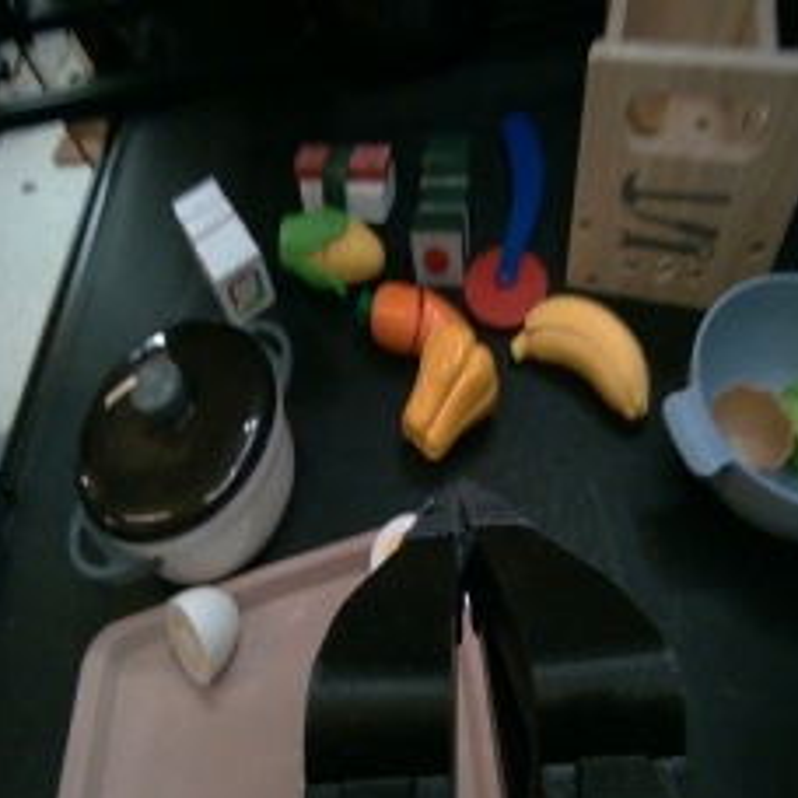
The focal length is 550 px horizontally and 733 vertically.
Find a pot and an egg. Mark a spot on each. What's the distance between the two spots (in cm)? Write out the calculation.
Pot: at (180, 439), depth ≈ 28.7 cm
Egg: at (204, 631), depth ≈ 27.8 cm
Difference in the image plane ≈ 7.5 cm
Depth difference = 28.7 − 27.8 = 0.9 cm
Straight-line distance = √(difference in the image plane² + depth difference²) = √(7.5² + 0.9²) = 7.6 cm
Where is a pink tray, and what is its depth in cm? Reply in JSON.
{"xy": [145, 789], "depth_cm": 27.1}
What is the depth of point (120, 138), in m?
0.558
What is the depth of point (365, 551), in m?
0.316
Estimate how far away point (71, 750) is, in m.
0.272
